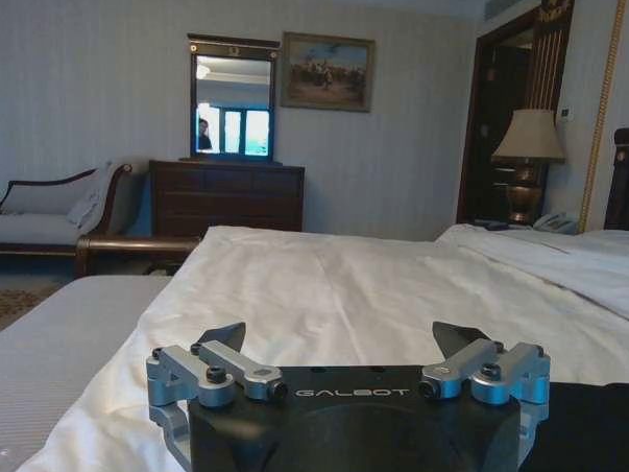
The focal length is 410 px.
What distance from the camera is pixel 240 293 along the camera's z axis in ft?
3.175

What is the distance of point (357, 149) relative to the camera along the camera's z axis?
3.728 meters

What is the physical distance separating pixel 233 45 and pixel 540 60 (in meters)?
2.319

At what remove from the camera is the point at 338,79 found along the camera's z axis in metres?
3.577

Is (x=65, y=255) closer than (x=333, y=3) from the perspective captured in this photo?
Yes

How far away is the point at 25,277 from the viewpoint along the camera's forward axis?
284.9 cm

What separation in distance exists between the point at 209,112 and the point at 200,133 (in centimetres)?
18.7

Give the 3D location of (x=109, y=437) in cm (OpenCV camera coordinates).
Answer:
(-22.4, 22.0, 44.8)

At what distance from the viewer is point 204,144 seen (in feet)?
11.442

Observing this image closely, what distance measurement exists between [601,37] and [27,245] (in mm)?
3798

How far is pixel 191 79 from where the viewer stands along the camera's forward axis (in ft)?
11.004

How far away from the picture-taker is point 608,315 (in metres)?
1.000

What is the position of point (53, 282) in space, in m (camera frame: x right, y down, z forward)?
(-1.771, 0.316, 2.792)

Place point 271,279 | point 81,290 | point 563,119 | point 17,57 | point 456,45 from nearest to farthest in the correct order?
point 271,279 < point 81,290 < point 563,119 < point 17,57 < point 456,45

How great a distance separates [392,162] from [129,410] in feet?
11.625

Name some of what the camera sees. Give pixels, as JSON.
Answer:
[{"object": "shirt", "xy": [598, 430]}]

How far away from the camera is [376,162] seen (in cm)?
377.5

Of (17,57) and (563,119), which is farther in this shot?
(17,57)
